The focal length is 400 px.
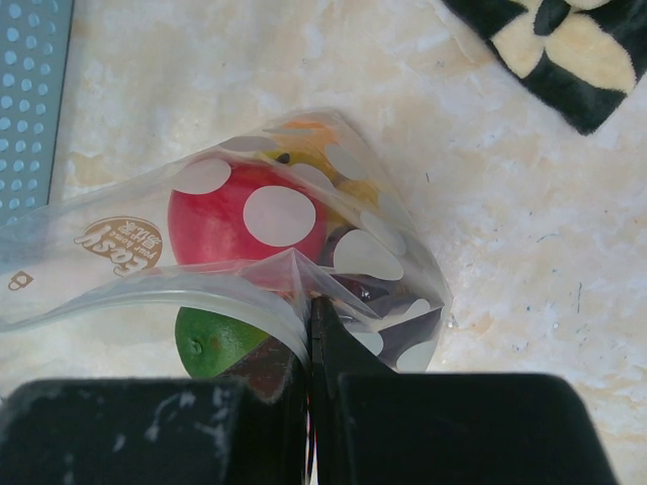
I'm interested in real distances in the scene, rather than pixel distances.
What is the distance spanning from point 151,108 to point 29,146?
0.094 meters

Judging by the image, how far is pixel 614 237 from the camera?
0.979 feet

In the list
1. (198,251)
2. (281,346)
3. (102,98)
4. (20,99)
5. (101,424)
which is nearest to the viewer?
(101,424)

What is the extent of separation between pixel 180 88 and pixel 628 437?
0.461m

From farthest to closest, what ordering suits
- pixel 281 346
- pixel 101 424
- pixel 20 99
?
pixel 20 99, pixel 281 346, pixel 101 424

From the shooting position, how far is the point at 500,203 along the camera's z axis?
30.3cm

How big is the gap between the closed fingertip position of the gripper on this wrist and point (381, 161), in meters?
0.186

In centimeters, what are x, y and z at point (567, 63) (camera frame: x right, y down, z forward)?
(17.0, -12.7, 27.3)

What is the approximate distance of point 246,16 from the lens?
299 millimetres

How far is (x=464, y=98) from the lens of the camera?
0.293 metres

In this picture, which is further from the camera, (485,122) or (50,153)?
(50,153)

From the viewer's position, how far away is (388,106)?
0.299 m

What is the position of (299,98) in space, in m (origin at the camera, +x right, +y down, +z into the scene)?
(-0.018, -0.114, 0.305)

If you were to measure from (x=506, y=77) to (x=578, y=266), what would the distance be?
0.506 ft

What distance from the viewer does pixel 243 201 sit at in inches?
6.60

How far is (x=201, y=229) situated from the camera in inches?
6.47

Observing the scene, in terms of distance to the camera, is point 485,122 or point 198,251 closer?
point 198,251

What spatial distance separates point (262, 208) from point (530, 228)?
0.755ft

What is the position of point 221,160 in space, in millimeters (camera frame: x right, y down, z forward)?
(-48, -40, 187)

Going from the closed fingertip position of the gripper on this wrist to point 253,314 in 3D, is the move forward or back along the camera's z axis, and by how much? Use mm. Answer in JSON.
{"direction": "back", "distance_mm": 40}

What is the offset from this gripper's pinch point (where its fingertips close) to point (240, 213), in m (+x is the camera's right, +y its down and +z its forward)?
(-0.031, -0.033, 0.016)

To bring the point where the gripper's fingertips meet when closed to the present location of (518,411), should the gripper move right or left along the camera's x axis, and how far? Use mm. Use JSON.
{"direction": "right", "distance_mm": 20}

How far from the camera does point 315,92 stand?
303mm

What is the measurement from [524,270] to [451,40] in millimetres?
182

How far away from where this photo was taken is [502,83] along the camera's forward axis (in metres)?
0.288

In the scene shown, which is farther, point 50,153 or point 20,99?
point 50,153

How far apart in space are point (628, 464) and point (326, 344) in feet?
1.240
